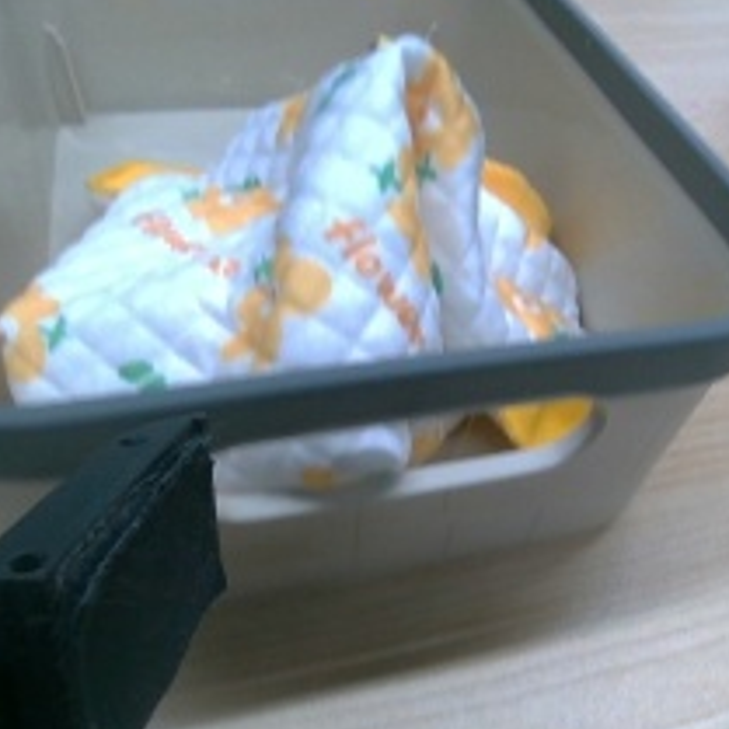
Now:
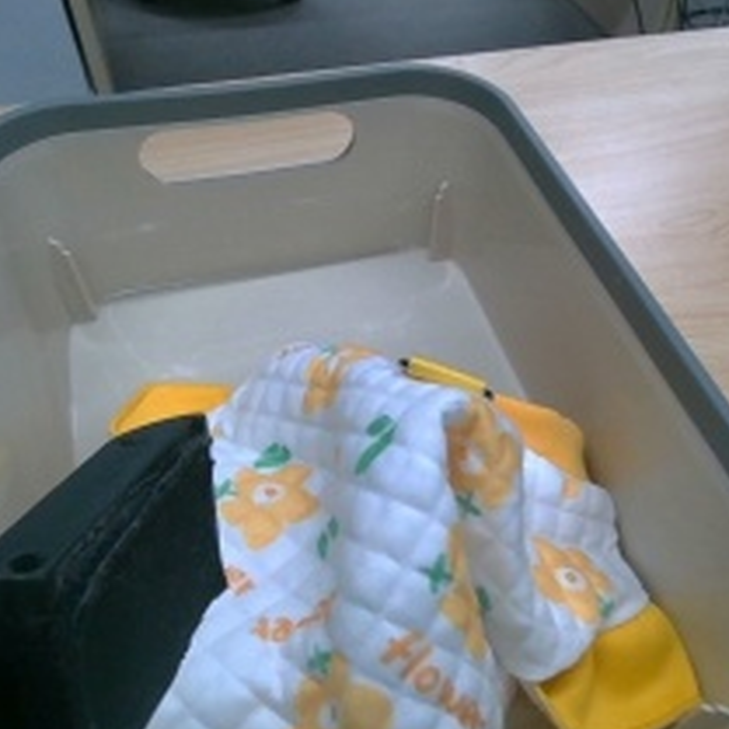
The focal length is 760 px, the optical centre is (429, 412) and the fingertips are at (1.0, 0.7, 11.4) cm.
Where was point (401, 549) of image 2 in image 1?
[353, 150]
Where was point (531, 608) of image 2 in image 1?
[482, 286]
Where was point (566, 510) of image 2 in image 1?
[527, 261]
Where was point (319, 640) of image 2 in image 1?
[266, 248]
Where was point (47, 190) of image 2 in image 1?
out of view
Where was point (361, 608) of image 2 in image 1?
[311, 199]
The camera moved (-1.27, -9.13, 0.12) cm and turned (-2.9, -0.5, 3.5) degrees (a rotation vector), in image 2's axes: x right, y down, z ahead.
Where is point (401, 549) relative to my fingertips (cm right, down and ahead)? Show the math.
Match in image 1: (353, 150)
Lens distortion: small
Corrected for the turn = (353, 150) rotated by (2.9, 0.5, -3.5) degrees = (341, 112)
Shift in y = 112 − 549 = -437 px
Pixels from centre = 112 − 412 = -300 px
Depth = (focal length × move down − pixels from centre × move ahead) ÷ shift = (760 × (-9.13) − (-300) × 0.12) ÷ (-437) = (-6938.8 − (-36)) ÷ (-437) = -6902.8 ÷ (-437) = 15.8 cm
Right of the camera = (x − centre x) × depth ÷ focal length = (401 − 429) × 15.8 ÷ 760 = -0.6 cm
Down from the camera = (y − centre y) × depth ÷ focal length = (549 − 412) × 15.8 ÷ 760 = 2.8 cm
Offset = (right, down, depth) − fingertips = (-0.6, 2.8, 15.8) − (1.0, 0.7, 11.4) = (-1.6, 2.1, 4.4) cm
Is that point where the fingertips would close? no
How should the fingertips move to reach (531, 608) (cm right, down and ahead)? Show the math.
Match in image 1: (482, 286)
Lens distortion: small
Corrected for the turn = (482, 286) rotated by (2.9, 0.5, -3.5) degrees = (480, 243)
Shift in y = 243 − 608 = -365 px
Pixels from centre = 243 − 412 = -169 px
Depth = (focal length × move down − pixels from centre × move ahead) ÷ shift = (760 × (-9.13) − (-169) × 0.12) ÷ (-365) = (-6938.8 − (-20.28)) ÷ (-365) = -6918.52 ÷ (-365) = 19.0 cm
Right of the camera = (x − centre x) × depth ÷ focal length = (531 − 429) × 19.0 ÷ 760 = 2.5 cm
Down from the camera = (y − centre y) × depth ÷ focal length = (608 − 412) × 19.0 ÷ 760 = 4.9 cm
Offset = (right, down, depth) − fingertips = (2.5, 4.9, 19.0) − (1.0, 0.7, 11.4) = (1.5, 4.2, 7.6) cm
Is that point where the fingertips would close? no
